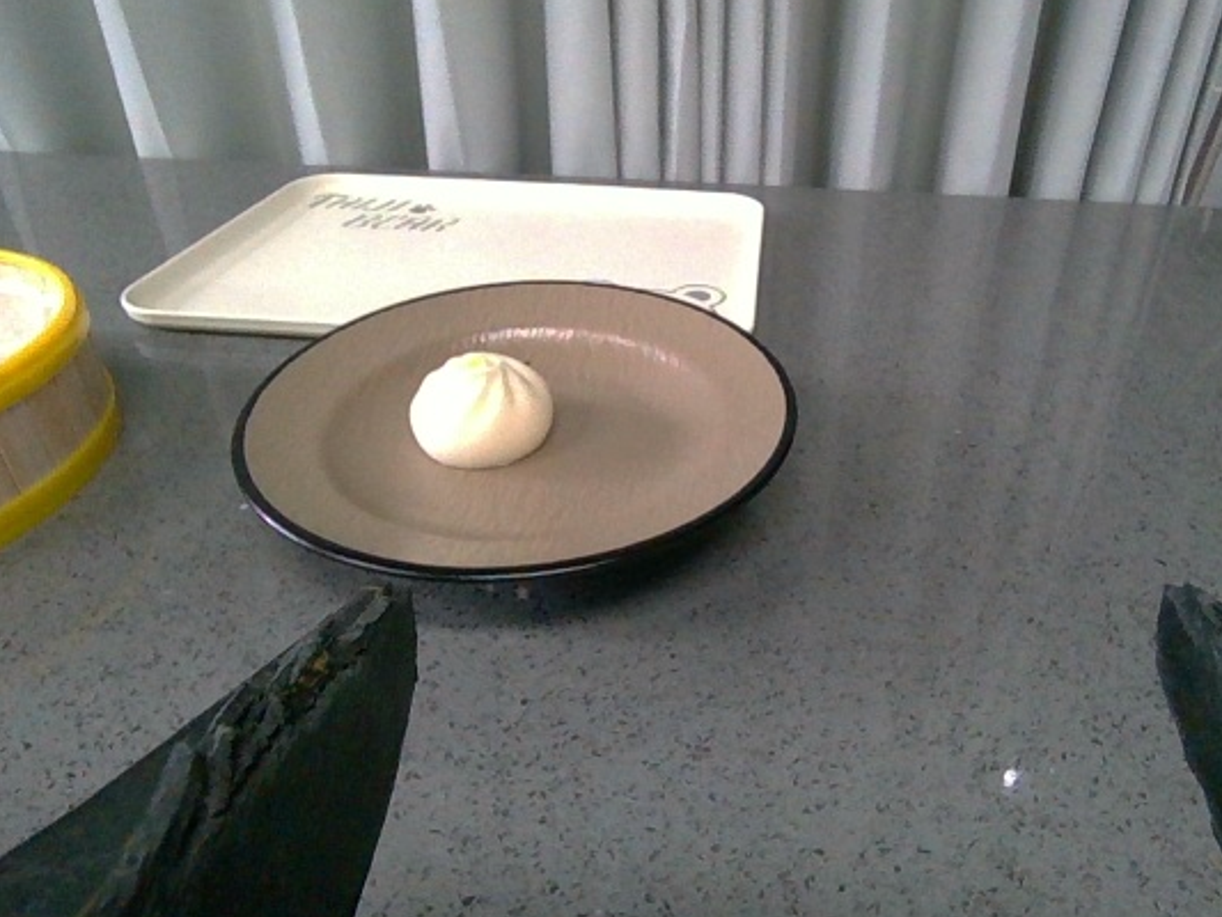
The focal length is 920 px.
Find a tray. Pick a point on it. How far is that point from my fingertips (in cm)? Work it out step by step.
Where the fingertips would meet: at (764, 610), depth ≈ 10.0 cm
Tray: at (338, 246), depth ≈ 65.0 cm
Ahead = object depth - fingertip depth = 65.0 - 10.0 = 55.0 cm
Right of the fingertips ≈ -26.1 cm
Down from the fingertips ≈ -13.6 cm
Total distance = sqrt(ahead^2 + right^2 + down^2) = sqrt(55.0^2 + (-26.1)^2 + (-13.6)^2) = 62.4 cm
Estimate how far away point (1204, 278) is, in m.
0.630
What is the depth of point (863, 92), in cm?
75.4
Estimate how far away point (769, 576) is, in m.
0.357
